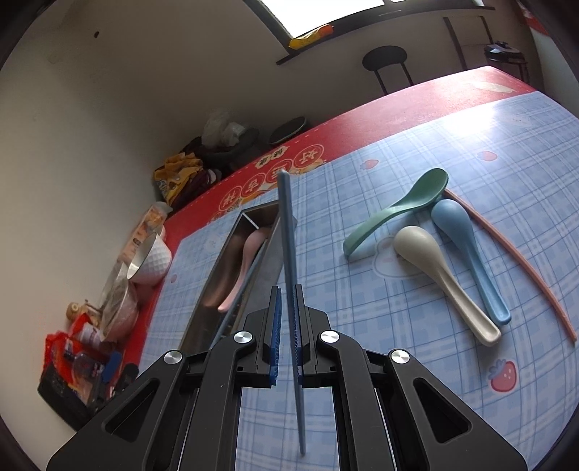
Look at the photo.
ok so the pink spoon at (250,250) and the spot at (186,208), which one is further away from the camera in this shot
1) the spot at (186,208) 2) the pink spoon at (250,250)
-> 1) the spot at (186,208)
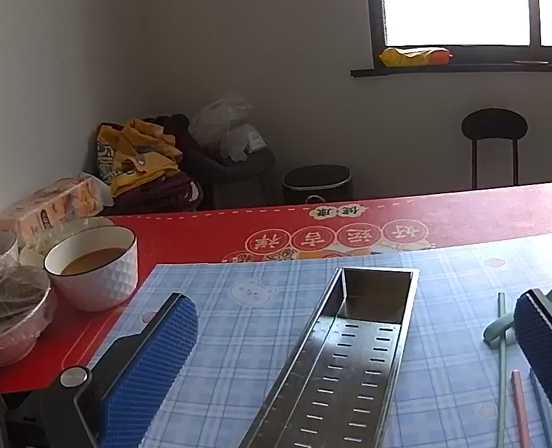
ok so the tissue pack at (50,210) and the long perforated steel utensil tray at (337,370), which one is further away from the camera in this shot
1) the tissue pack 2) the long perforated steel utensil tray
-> 1) the tissue pack
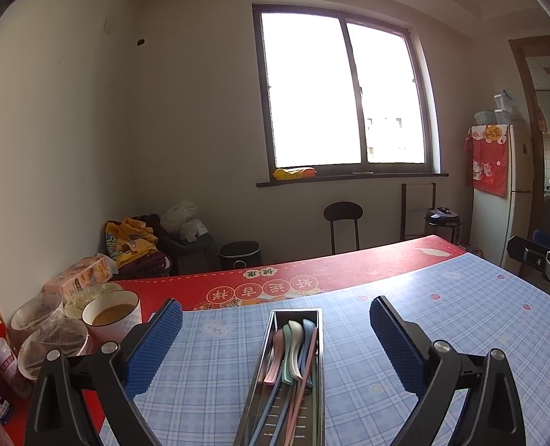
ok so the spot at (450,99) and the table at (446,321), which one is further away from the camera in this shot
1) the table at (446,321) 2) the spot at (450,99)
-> 2) the spot at (450,99)
